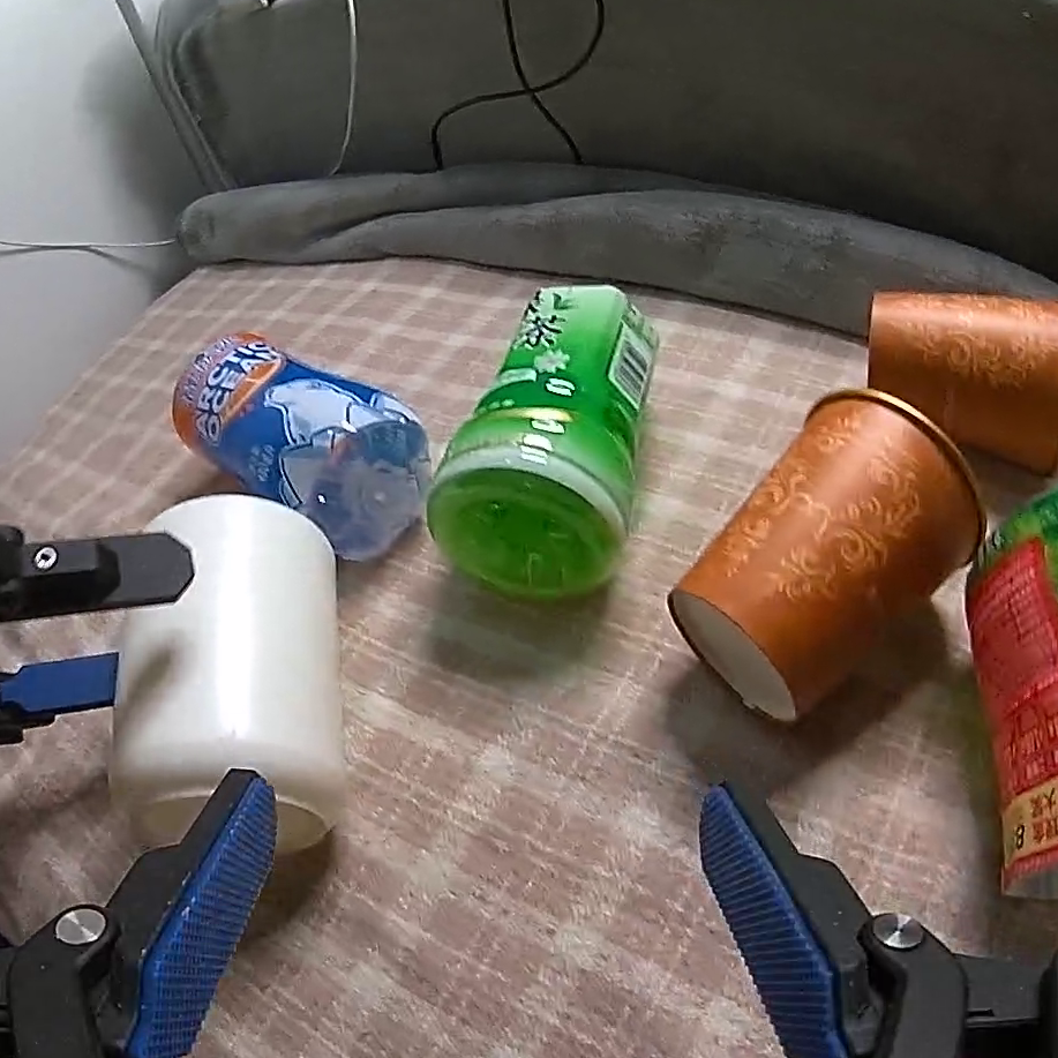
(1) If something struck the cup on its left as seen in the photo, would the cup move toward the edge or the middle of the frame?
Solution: the edge
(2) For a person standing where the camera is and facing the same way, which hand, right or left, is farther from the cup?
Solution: left
